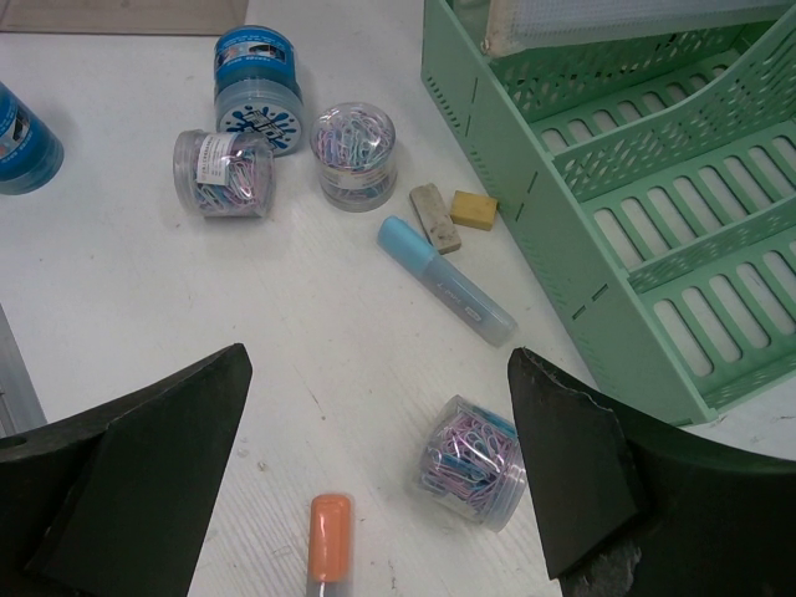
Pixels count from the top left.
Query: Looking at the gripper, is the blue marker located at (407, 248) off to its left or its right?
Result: Right.
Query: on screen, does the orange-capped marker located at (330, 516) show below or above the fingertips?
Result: Below.
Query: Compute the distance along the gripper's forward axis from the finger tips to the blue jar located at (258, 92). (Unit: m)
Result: 0.241 meters.
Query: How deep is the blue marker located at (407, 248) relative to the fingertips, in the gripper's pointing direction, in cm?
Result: 16.4 centimeters.
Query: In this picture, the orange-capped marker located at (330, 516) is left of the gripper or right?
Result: Left.
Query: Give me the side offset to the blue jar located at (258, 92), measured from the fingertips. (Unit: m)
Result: Left: 0.092 meters.
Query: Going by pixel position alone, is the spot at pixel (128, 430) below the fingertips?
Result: Yes.
